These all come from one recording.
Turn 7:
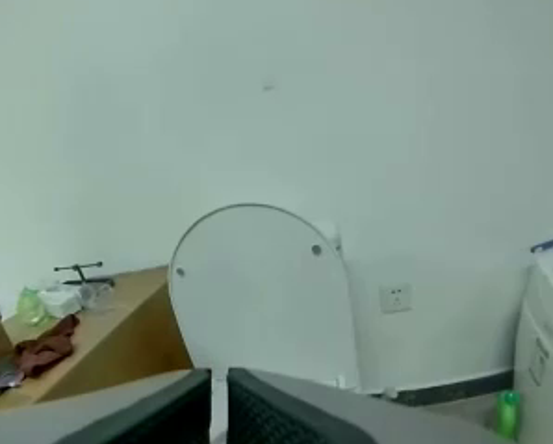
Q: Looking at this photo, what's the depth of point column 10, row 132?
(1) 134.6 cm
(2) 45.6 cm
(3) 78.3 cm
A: (3) 78.3 cm
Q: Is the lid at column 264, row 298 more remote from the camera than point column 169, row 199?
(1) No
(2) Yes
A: (1) No
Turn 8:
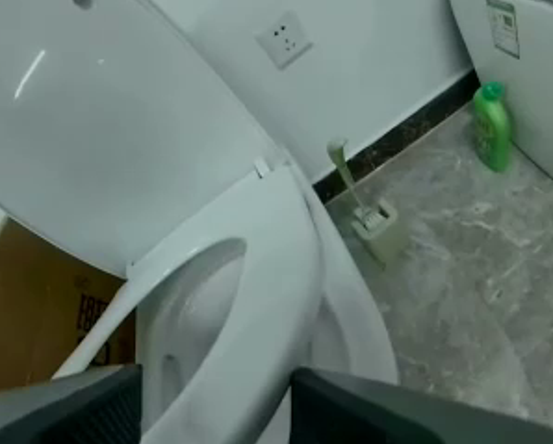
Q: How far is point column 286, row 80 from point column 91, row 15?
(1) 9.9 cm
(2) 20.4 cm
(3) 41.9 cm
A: (3) 41.9 cm
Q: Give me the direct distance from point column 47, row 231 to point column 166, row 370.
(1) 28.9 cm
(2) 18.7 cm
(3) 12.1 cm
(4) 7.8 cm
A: (1) 28.9 cm
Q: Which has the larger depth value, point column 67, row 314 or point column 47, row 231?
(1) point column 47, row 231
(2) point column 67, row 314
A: (2) point column 67, row 314
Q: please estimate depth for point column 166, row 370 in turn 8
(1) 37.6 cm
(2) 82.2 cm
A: (1) 37.6 cm
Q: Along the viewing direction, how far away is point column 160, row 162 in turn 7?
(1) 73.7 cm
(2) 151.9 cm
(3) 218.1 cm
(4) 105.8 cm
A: (1) 73.7 cm
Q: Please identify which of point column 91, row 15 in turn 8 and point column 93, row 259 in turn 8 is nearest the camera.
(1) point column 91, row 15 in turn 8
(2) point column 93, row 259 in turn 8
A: (1) point column 91, row 15 in turn 8
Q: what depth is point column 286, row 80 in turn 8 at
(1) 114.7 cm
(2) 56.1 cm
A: (2) 56.1 cm
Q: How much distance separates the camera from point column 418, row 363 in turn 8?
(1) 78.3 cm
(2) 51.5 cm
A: (2) 51.5 cm
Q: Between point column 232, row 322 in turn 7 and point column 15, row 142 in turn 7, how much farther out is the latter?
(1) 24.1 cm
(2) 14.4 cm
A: (1) 24.1 cm
